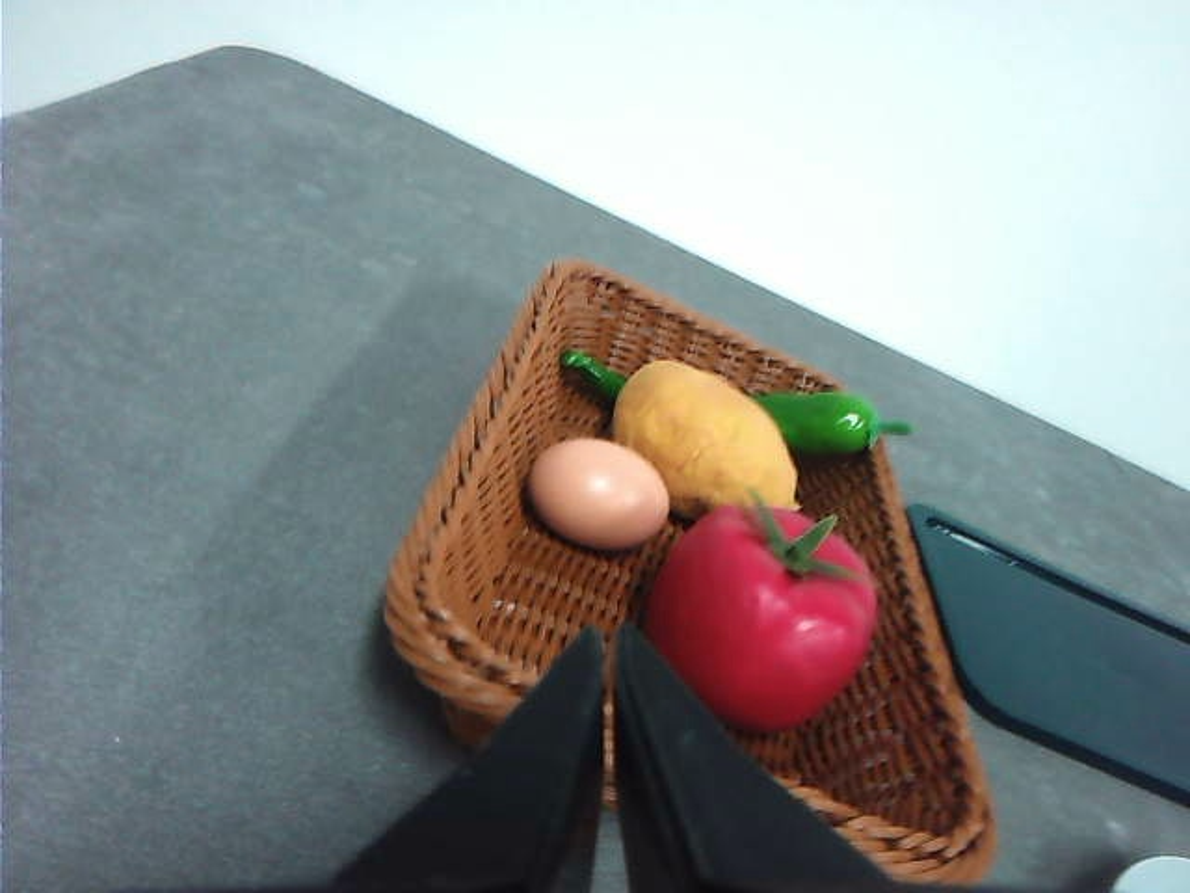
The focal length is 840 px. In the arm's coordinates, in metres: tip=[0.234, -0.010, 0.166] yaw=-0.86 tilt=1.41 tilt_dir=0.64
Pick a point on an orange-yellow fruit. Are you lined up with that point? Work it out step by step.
Orange-yellow fruit: at (705, 441)
Where the gripper would land if it went straight down: below the picture
Error right in the picture ≈ 0.076 m
Error up in the picture ≈ 0.225 m
Picture right, in the arm's axes = (cos(yaw), sin(yaw)) = (cos(-0.86), sin(-0.86)) = (0.652, -0.758)
Picture up, in the arm's axes = (-sin(yaw), cos(yaw)) = (0.758, 0.652)
Move = error right * picture right + error up * picture up = 0.076 * (0.652, -0.758) + 0.225 * (0.758, 0.652) = (0.220, 0.089) m
New position = tip + move = (0.234, -0.010) + (0.220, 0.089) = (0.454, 0.079) m
Length of the move = sqrt(0.220^2 + 0.089^2) = 0.237 m
Lined up (within 0.02 m)? 0.237 >= 0.02, so no
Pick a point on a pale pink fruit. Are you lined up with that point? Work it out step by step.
Pale pink fruit: at (595, 492)
Where the gripper would land if it went straight down: below the picture
Error right in the picture ≈ 0.033 m
Error up in the picture ≈ 0.185 m
Picture right, in the arm's axes = (cos(yaw), sin(yaw)) = (cos(-0.86), sin(-0.86)) = (0.652, -0.758)
Picture up, in the arm's axes = (-sin(yaw), cos(yaw)) = (0.758, 0.652)
Move = error right * picture right + error up * picture up = 0.033 * (0.652, -0.758) + 0.185 * (0.758, 0.652) = (0.162, 0.096) m
New position = tip + move = (0.234, -0.010) + (0.162, 0.096) = (0.396, 0.086) m
Length of the move = sqrt(0.162^2 + 0.096^2) = 0.188 m
Lined up (within 0.02 m)? 0.188 >= 0.02, so no
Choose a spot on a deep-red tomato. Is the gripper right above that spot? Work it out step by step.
Deep-red tomato: at (763, 620)
Where the gripper would land if it went straight down: below the picture
Error right in the picture ≈ 0.083 m
Error up in the picture ≈ 0.113 m
Picture right, in the arm's axes = (cos(yaw), sin(yaw)) = (cos(-0.86), sin(-0.86)) = (0.652, -0.758)
Picture up, in the arm's axes = (-sin(yaw), cos(yaw)) = (0.758, 0.652)
Move = error right * picture right + error up * picture up = 0.083 * (0.652, -0.758) + 0.113 * (0.758, 0.652) = (0.140, 0.011) m
New position = tip + move = (0.234, -0.010) + (0.140, 0.011) = (0.374, 0.001) m
Length of the move = sqrt(0.140^2 + 0.011^2) = 0.140 m
Lined up (within 0.02 m)? 0.140 >= 0.02, so no
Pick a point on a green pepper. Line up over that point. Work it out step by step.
Green pepper: at (819, 421)
Where the gripper would land if it went straight down: below the picture
Error right in the picture ≈ 0.142 m
Error up in the picture ≈ 0.279 m
Picture right, in the arm's axes = (cos(yaw), sin(yaw)) = (cos(-0.86), sin(-0.86)) = (0.652, -0.758)
Picture up, in the arm's axes = (-sin(yaw), cos(yaw)) = (0.758, 0.652)
Move = error right * picture right + error up * picture up = 0.142 * (0.652, -0.758) + 0.279 * (0.758, 0.652) = (0.304, 0.074) m
New position = tip + move = (0.234, -0.010) + (0.304, 0.074) = (0.538, 0.064) m
Length of the move = sqrt(0.304^2 + 0.074^2) = 0.313 m
Lined up before the move (within 0.02 m)? 0.313 >= 0.02, so no
